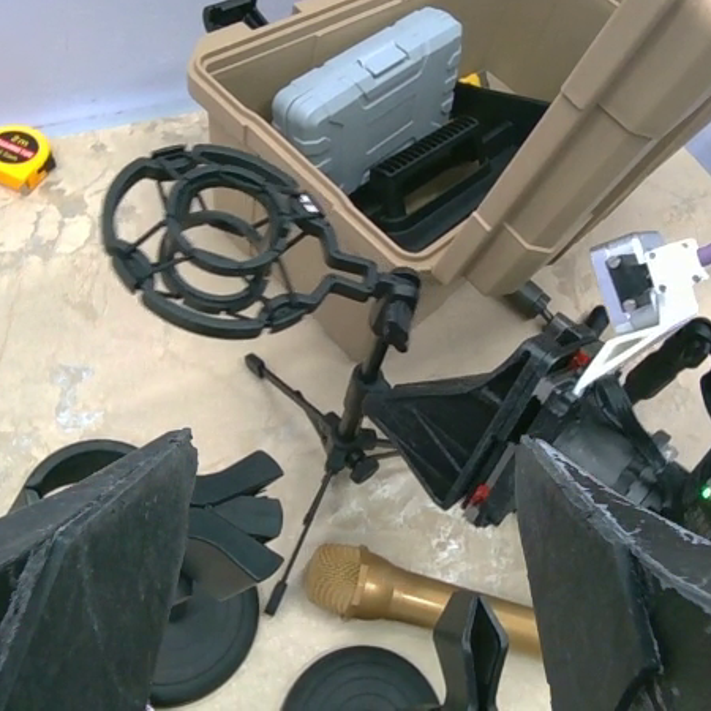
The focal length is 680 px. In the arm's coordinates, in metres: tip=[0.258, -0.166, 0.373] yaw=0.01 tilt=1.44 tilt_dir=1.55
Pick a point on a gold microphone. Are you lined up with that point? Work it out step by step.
Gold microphone: pixel (361, 585)
Spot straight below the gripper: (263, 679)
Error right in the image ≈ 0.056 m
Error up in the image ≈ 0.051 m
Image right, in the arm's axes = (cos(yaw), sin(yaw)) = (cos(0.01), sin(0.01)) = (1.000, 0.010)
Image up, in the arm's axes = (-sin(yaw), cos(yaw)) = (-0.010, 1.000)
Move = error right × image right + error up × image up = 0.056 × (1.000, 0.010) + 0.051 × (-0.010, 1.000) = (0.055, 0.052) m
Target = tip + move = (0.258, -0.166) + (0.055, 0.052) = (0.313, -0.114) m
Distance to move = √(0.055² + 0.052²) = 0.076 m
Lined up (within 0.02 m)? 0.076 ≥ 0.02, so no
